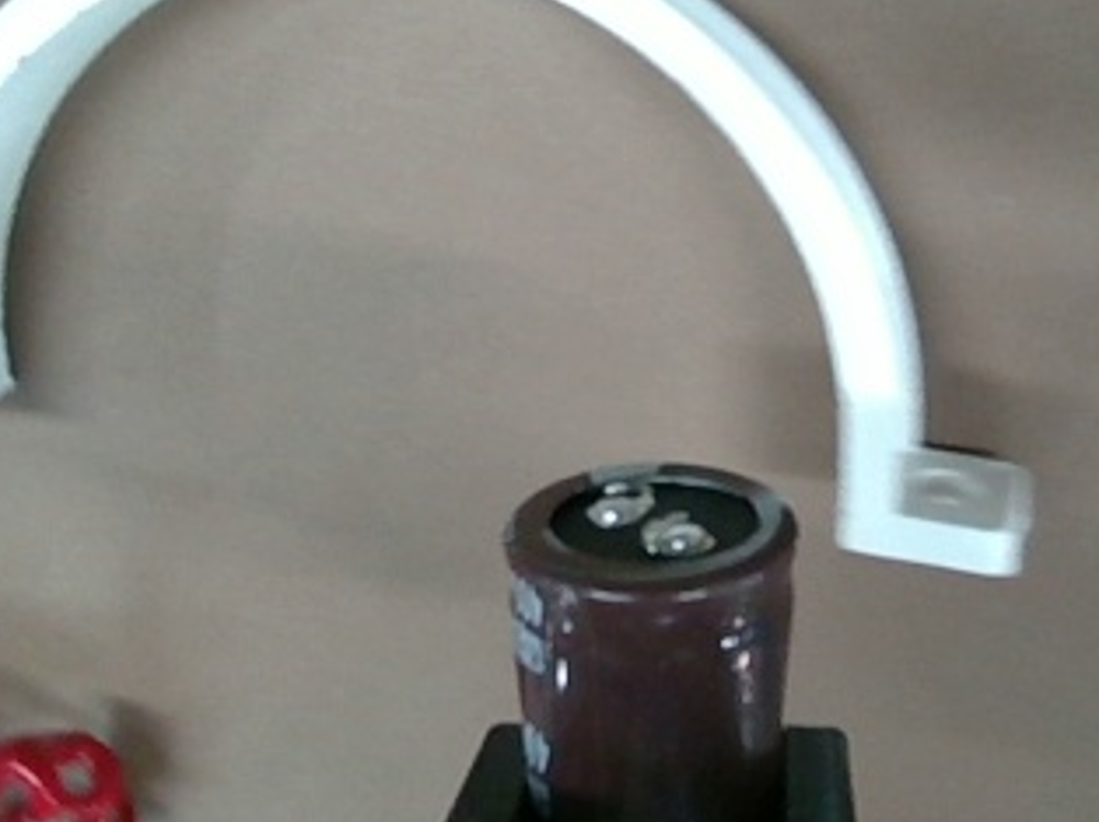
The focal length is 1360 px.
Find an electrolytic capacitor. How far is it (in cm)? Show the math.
Pixel: (642, 774)
Edges: (526, 776), (785, 776)
Size in the image = 785 − 526 = 259 px
Real size ≈ 2.7 cm
Depth = focal length × real size / size in the image = 1360 × 2.7 / 259 = 14.2 cm
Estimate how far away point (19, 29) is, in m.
0.19
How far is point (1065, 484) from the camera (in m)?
0.22
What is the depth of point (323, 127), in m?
0.21
